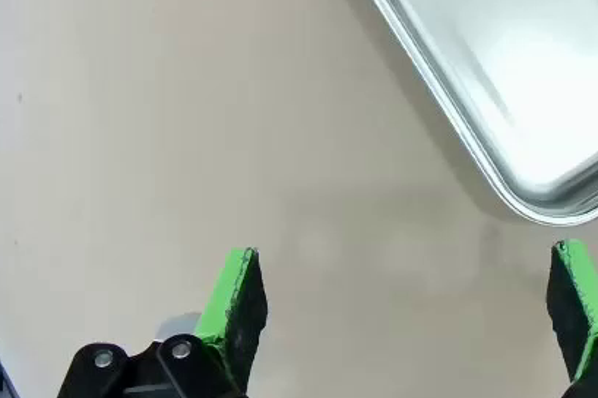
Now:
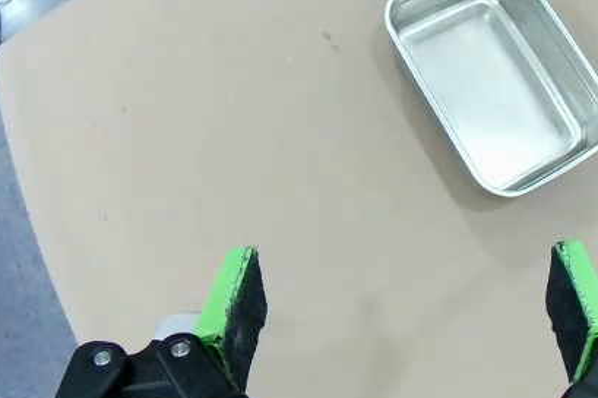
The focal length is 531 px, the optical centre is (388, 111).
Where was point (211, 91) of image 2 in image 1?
[113, 57]
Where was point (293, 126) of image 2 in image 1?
[219, 98]
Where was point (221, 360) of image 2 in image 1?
on the gripper
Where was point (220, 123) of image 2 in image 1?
[125, 103]
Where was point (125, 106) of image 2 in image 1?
[23, 91]
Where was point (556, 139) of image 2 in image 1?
out of view
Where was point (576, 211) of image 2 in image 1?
out of view
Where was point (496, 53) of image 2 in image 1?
out of view
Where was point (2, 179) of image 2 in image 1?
hidden
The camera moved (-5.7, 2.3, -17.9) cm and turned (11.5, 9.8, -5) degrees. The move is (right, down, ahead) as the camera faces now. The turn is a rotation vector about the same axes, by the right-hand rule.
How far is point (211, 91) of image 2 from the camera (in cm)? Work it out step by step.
In image 1: (113, 57)
Lens distortion: too large to triangulate
Depth: about 43.4 cm
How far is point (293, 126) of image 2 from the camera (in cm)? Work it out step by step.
In image 1: (219, 98)
Lens distortion: small
Without the rotation = (219, 98) rotated by (-11.5, -9.8, 5) degrees = (106, 188)
Parallax in x = 106 - 293 = -187 px
Pixels from centre = 106 - 388 = -282 px
Depth = (focal length * move right - pixels from centre * move ahead) / parallax = (531 * (-5.7) - (-282) * (-17.9)) / (-187) = (-3026.7 - 5047.8) / (-187) = -8074.5 / (-187) = 43.2 cm
